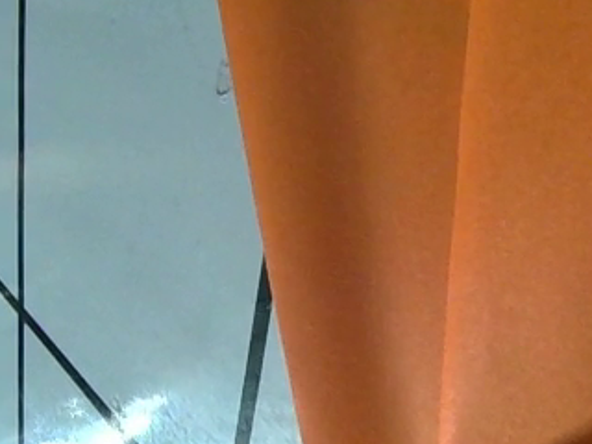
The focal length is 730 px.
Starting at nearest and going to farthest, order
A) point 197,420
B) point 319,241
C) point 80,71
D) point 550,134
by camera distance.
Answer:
point 550,134, point 319,241, point 197,420, point 80,71

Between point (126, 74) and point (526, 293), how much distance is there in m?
0.096

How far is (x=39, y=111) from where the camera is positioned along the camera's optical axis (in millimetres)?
177

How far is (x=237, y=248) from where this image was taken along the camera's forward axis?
11.9cm

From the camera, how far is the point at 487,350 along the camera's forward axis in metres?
0.074

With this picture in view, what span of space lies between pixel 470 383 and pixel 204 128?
0.217ft

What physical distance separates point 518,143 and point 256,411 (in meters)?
0.071

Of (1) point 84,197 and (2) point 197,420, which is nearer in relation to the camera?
(2) point 197,420

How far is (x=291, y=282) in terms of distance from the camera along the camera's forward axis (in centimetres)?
10.1

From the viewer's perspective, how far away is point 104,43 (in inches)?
5.84

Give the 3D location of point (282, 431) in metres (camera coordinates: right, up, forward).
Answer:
(-0.002, -0.033, 0.115)

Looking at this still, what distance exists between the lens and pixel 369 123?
0.087 meters

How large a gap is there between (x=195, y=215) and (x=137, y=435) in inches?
2.24

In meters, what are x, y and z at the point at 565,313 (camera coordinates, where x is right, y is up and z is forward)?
(0.026, -0.009, 0.067)

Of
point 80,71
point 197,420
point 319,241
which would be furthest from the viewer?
point 80,71

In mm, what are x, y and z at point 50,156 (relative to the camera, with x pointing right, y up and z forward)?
(-54, 14, 176)

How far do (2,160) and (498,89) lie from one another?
161 millimetres

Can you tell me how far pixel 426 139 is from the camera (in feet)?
0.265

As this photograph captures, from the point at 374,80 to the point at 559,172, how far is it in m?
0.027

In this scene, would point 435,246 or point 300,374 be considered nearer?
point 435,246

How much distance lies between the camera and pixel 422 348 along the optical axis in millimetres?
84

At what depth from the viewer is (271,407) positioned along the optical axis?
11.7 centimetres

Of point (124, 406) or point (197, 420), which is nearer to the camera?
point (197, 420)
